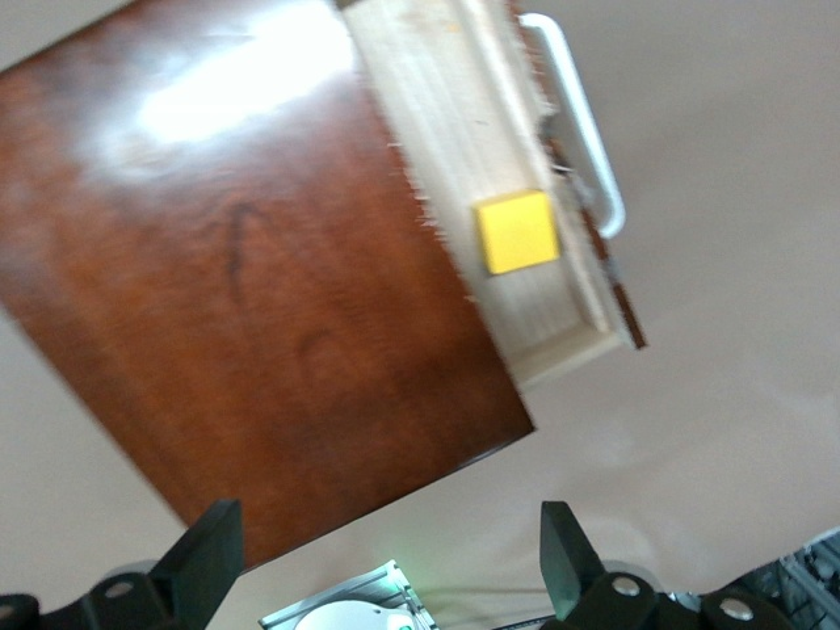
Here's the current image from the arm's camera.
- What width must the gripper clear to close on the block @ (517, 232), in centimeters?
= 5.8
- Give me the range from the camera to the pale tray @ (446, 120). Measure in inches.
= 14.9
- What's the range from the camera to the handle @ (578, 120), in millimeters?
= 362
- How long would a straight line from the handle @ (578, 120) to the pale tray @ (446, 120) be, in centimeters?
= 9.5
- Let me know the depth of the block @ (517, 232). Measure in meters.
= 0.380
